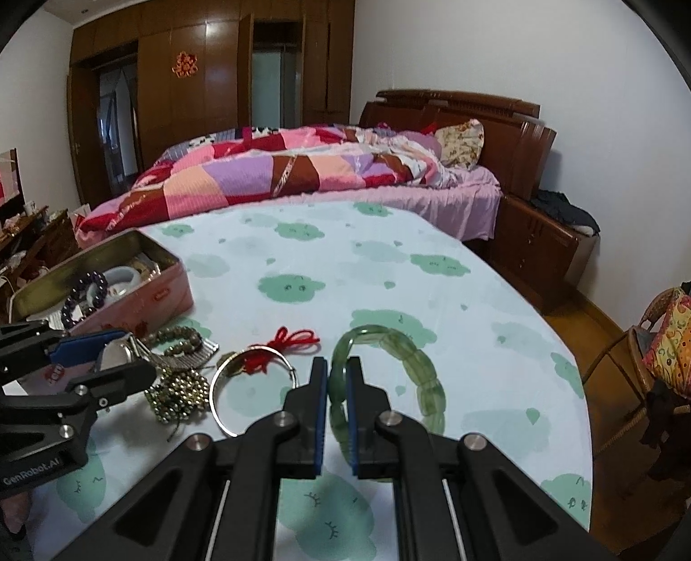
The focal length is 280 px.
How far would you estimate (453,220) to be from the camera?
1243 millimetres

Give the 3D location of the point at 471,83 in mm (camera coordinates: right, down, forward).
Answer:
(979, -1519, 1549)

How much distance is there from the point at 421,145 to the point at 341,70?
240.6 centimetres

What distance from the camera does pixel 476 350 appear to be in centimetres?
20.2

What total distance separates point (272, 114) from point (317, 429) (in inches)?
170.08

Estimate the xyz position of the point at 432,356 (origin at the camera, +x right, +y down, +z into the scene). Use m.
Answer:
(0.067, 0.057, 0.199)

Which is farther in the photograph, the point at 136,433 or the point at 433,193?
the point at 433,193

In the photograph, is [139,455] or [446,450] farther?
[139,455]

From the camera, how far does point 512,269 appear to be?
1.349 m

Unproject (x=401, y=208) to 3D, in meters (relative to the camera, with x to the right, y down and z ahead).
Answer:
(0.234, -0.299, 1.104)

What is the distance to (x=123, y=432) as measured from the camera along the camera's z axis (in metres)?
0.119

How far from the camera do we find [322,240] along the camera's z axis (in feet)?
1.130

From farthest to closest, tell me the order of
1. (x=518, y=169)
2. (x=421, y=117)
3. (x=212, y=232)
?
(x=421, y=117) → (x=518, y=169) → (x=212, y=232)

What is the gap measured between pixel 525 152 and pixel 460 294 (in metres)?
1.521

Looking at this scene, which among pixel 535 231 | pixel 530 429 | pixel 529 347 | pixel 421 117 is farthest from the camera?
pixel 421 117

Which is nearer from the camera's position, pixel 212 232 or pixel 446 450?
pixel 446 450

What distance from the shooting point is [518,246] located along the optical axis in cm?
127.9

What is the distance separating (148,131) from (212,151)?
7.640 feet

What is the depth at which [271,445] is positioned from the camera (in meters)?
0.064

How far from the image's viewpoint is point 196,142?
1.630m

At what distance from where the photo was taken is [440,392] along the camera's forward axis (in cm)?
11.1

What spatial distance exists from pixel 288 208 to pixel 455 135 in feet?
5.145

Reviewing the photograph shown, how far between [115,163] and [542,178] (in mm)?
5108
